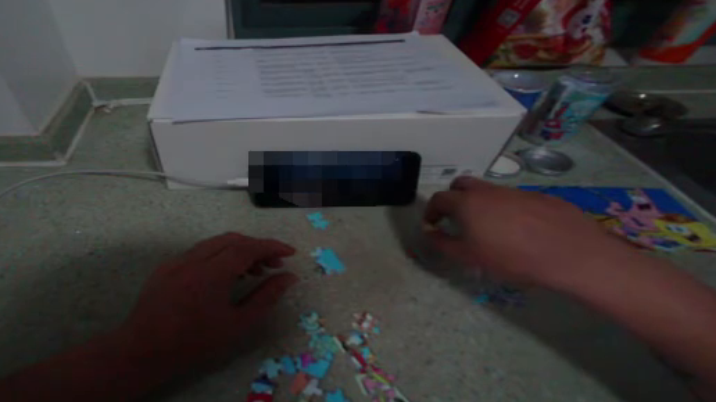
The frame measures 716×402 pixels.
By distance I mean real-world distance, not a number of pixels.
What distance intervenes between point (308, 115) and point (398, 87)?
107 mm

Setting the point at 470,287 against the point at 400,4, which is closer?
the point at 470,287

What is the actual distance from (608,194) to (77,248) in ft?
1.800

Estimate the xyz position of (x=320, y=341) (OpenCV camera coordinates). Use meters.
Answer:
(-0.033, 0.138, 0.349)

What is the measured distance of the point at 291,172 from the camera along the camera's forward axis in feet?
1.425

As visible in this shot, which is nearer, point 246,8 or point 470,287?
point 470,287

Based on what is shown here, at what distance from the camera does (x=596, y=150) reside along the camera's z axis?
0.596 metres

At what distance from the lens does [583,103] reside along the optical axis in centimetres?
54.3

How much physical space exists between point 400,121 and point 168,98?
220mm

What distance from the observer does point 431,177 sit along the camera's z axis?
1.589 feet

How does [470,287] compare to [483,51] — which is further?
[483,51]

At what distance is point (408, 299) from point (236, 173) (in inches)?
8.43

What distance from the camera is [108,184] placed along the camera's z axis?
431mm

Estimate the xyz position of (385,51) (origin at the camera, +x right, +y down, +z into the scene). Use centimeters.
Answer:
(3.0, -23.2, 50.2)

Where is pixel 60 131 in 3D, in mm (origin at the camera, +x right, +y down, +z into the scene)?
(-363, -109, 449)

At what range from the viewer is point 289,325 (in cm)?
35.3

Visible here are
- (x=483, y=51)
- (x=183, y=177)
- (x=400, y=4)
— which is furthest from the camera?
(x=483, y=51)

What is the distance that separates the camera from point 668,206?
1.756ft

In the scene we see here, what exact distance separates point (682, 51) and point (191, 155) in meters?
0.734

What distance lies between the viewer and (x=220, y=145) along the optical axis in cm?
39.0

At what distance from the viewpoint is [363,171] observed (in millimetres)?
440

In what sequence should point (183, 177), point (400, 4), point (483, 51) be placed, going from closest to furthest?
point (183, 177), point (400, 4), point (483, 51)

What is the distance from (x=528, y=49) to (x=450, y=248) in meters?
0.433
